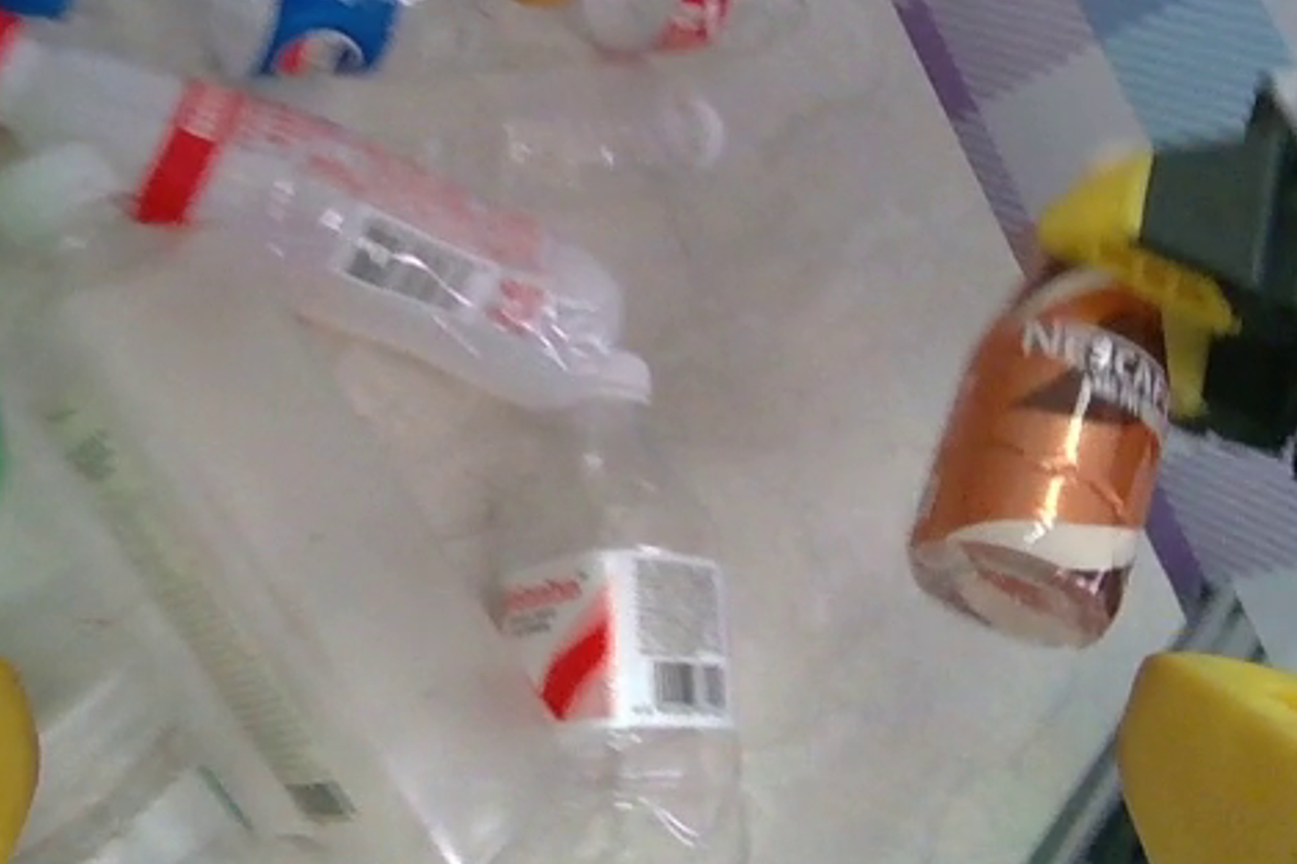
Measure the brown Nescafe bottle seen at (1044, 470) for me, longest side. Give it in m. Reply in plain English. In the real world, the longest dimension of the brown Nescafe bottle seen at (1044, 470) is about 0.107 m.
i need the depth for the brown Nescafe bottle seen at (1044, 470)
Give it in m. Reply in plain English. The z-distance from the camera to the brown Nescafe bottle seen at (1044, 470) is 0.288 m.
